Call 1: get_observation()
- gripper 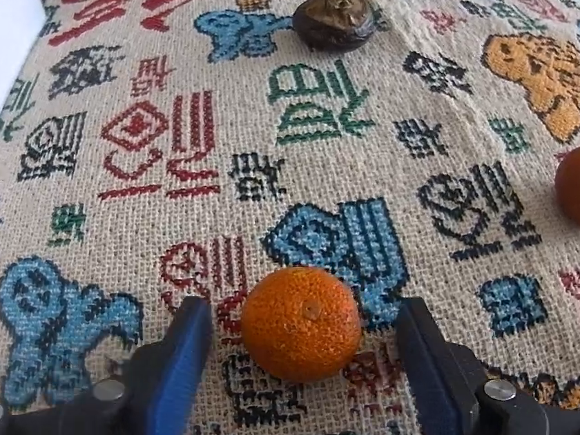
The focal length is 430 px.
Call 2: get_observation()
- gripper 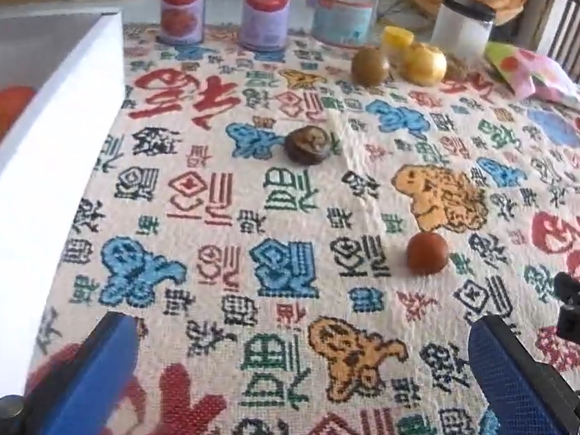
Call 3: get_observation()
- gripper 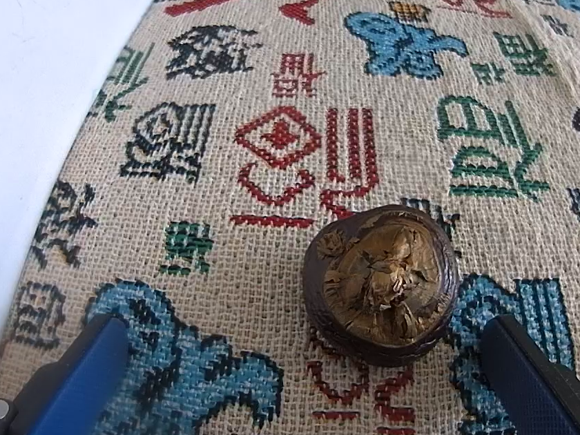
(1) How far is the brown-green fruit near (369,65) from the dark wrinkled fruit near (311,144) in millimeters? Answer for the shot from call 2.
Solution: They're about 189 millimeters apart.
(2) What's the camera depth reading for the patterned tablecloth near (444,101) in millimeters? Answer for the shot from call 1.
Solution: Its depth is about 183 millimeters.
